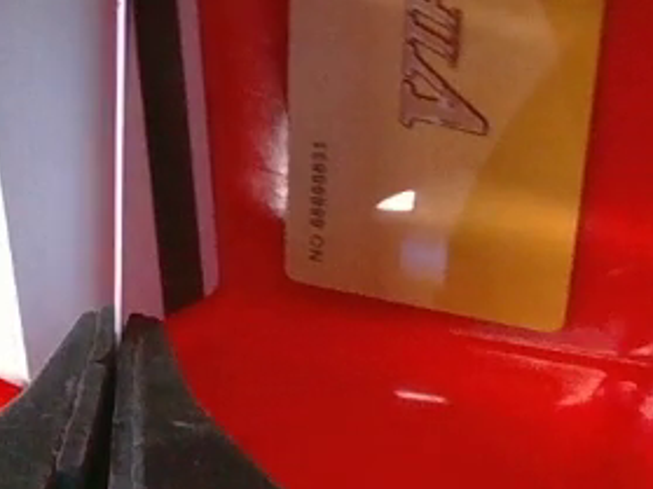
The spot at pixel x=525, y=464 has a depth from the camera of 18 centimetres.
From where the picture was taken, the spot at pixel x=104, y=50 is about 17 centimetres away.
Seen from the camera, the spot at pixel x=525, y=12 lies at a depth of 17 centimetres.
